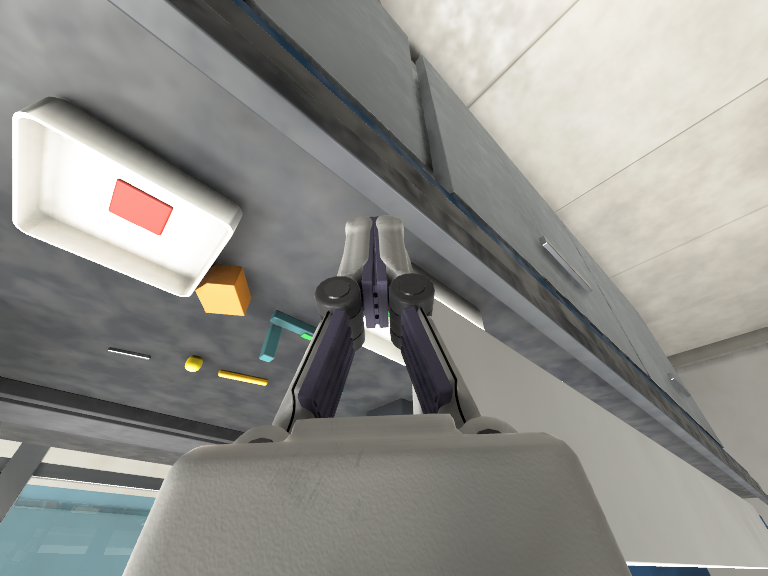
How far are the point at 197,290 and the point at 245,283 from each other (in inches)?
1.72

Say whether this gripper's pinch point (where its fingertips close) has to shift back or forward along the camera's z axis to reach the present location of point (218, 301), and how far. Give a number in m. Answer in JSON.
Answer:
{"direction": "forward", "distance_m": 0.182}

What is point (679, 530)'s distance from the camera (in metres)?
0.29

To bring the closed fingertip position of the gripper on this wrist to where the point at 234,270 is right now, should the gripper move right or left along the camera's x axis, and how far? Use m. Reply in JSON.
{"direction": "left", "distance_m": 0.144}

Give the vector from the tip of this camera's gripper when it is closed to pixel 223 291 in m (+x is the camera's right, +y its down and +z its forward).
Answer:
(-0.152, 0.017, 0.170)

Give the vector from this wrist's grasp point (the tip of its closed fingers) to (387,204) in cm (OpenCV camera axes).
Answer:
(0.6, -4.7, 9.3)

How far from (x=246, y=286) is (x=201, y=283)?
4.2 centimetres

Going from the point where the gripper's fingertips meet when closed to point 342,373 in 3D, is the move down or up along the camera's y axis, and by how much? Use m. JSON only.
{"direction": "down", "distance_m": 0.040}

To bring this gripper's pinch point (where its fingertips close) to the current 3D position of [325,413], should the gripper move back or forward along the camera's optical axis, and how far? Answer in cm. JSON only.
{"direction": "back", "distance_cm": 5.0}

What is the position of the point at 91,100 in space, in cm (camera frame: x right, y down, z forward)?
(-18.8, -12.1, 20.3)

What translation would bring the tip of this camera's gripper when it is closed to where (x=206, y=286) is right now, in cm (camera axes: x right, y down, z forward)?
(-16.5, 1.2, 16.4)

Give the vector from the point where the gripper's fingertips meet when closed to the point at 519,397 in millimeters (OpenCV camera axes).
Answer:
(90, 83, 65)

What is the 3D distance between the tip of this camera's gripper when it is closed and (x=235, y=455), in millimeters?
95

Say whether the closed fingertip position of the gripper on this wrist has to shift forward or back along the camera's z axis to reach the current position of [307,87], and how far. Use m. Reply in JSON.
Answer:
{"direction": "forward", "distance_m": 0.079}

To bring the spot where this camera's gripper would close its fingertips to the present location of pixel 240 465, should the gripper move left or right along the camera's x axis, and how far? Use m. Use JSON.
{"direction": "left", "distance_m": 0.020}

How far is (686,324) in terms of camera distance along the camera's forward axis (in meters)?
1.92

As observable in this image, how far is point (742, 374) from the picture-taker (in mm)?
1946

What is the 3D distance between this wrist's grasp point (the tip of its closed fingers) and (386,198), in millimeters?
103

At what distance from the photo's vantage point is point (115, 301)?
36.3 centimetres

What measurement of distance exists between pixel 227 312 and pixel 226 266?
51 mm
